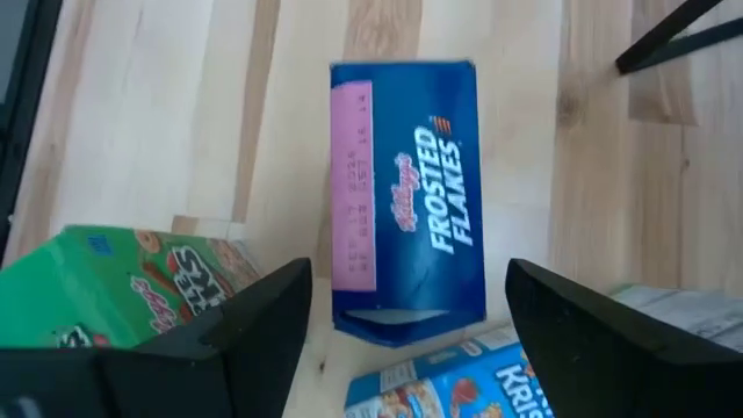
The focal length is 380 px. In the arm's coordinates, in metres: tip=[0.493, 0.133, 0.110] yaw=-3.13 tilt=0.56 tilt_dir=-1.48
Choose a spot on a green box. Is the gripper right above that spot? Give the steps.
Green box: at (128, 290)
Where the gripper would land: (410, 274)
Error right in the picture ≈ -0.080 m
Error up in the picture ≈ -0.005 m
Picture right, in the arm's axes = (cos(yaw), sin(yaw)) = (cos(-3.13), sin(-3.13)) = (-1.000, -0.012)
Picture up, in the arm's axes = (-sin(yaw), cos(yaw)) = (0.012, -1.000)
Move = error right × picture right + error up × picture up = -0.080 × (-1.000, -0.012) + (-0.005) × (0.012, -1.000) = (0.080, 0.006) m
Goal = tip + move = (0.493, 0.133) + (0.080, 0.006) = (0.573, 0.139) m
Length of the move = √(0.080² + 0.006²) = 0.080 m
Lined up (within 0.02 m)? 0.080 ≥ 0.02, so no
